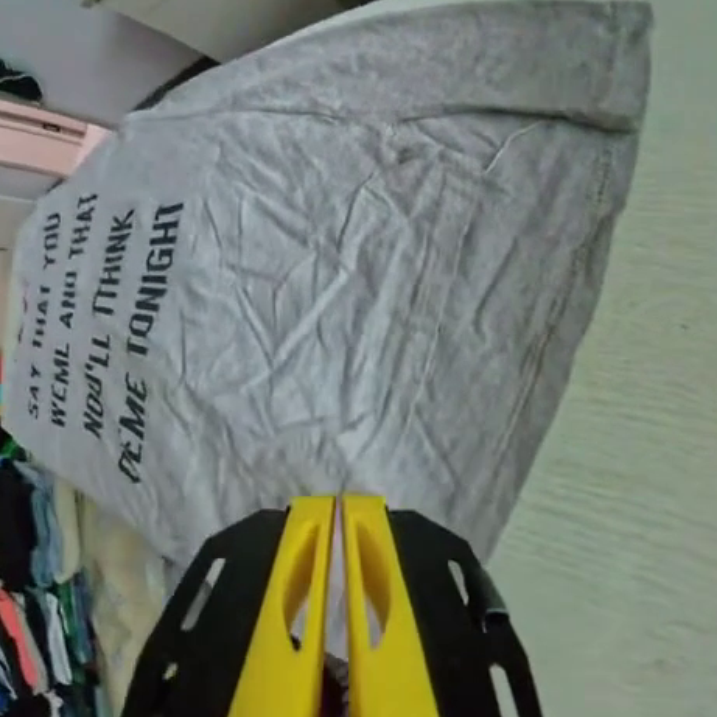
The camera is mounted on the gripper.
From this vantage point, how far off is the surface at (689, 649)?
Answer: From where the picture was taken, the surface at (689, 649) is about 0.12 m away.
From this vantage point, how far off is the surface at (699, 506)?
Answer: The surface at (699, 506) sits 0.13 m from the camera.
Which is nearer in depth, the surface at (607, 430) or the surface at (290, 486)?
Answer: Of the surface at (607, 430) and the surface at (290, 486), nearest the camera position is the surface at (607, 430).
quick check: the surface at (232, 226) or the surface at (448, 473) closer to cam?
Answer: In the comparison between the surface at (232, 226) and the surface at (448, 473), the closer to the camera is the surface at (448, 473).
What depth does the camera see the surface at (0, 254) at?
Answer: Along the camera's viewing axis, the surface at (0, 254) is 2.62 m out.
